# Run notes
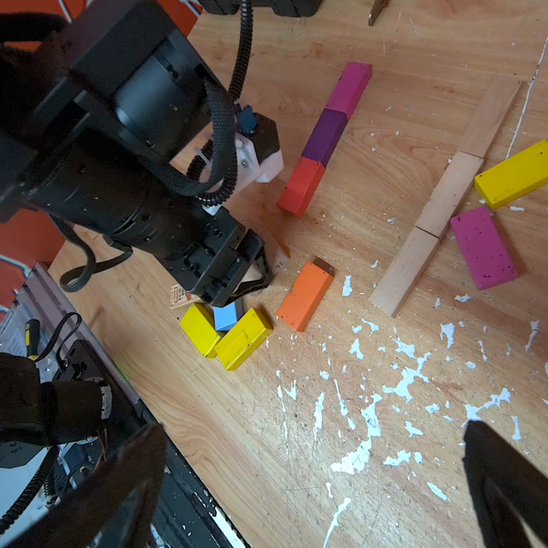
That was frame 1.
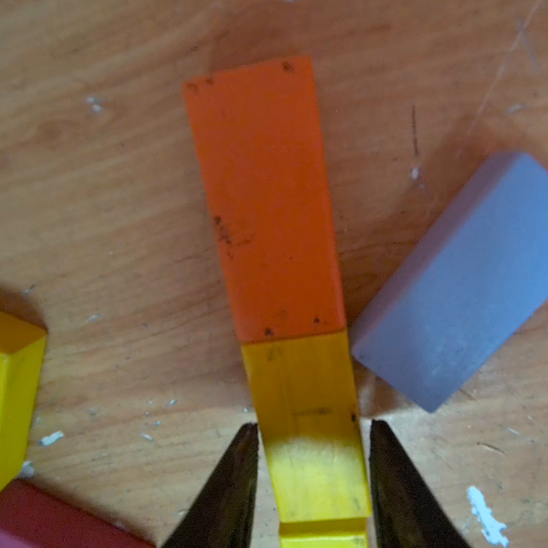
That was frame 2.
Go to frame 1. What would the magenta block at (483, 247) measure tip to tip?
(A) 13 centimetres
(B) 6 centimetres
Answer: B
